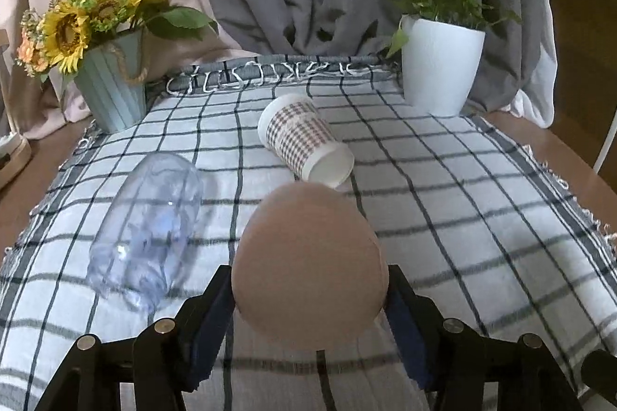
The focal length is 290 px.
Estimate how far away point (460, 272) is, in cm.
20.1
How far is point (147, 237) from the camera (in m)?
0.167
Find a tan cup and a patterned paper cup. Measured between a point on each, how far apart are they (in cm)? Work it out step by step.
Tan cup: at (309, 258), depth ~ 9.9 cm
Patterned paper cup: at (305, 141), depth ~ 25.7 cm
Difference in the image plane ~ 7.1 cm
Depth difference = 25.7 - 9.9 = 15.8 cm
Distance = sqrt(difference in the image plane**2 + depth difference**2) = sqrt(7.1**2 + 15.8**2) = 17.3 cm
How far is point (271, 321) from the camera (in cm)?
9.7
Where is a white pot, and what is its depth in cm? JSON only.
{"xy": [440, 67], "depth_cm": 37.1}
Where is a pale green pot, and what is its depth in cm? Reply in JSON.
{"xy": [113, 85], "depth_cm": 35.9}
